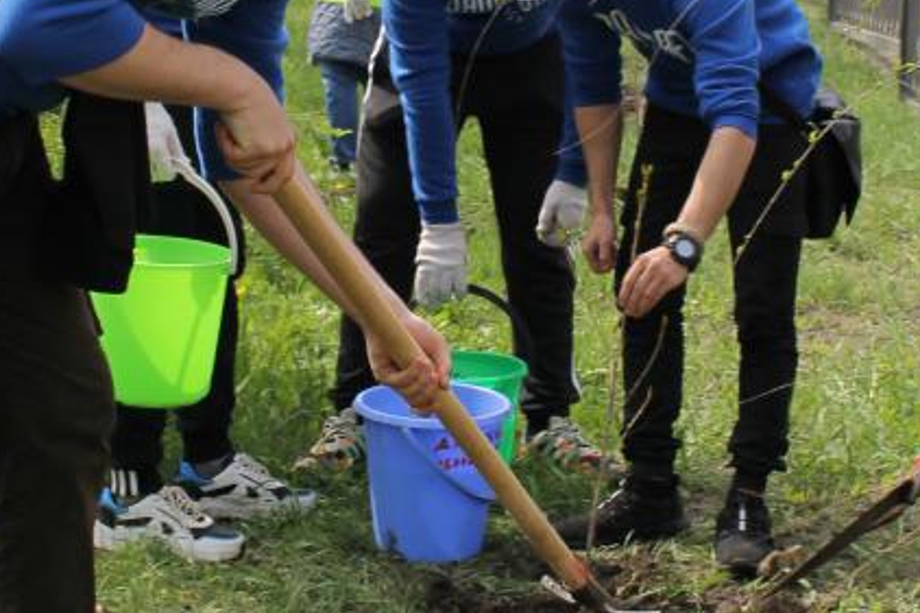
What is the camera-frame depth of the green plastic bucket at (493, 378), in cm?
414.5
